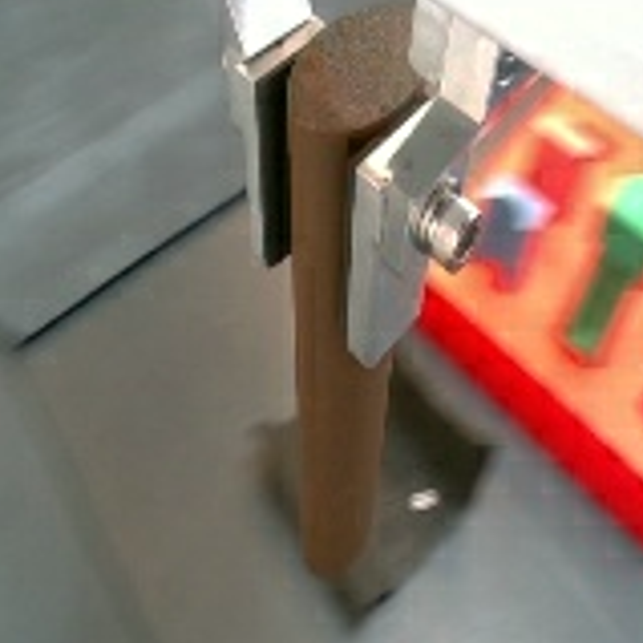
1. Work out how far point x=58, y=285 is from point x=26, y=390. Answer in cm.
6.9
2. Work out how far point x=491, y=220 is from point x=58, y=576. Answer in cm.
34.0
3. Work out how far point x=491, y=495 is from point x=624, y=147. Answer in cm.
25.4
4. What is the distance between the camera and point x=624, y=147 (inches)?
21.1
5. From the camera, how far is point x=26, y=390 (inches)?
18.8
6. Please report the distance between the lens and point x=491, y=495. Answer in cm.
44.8
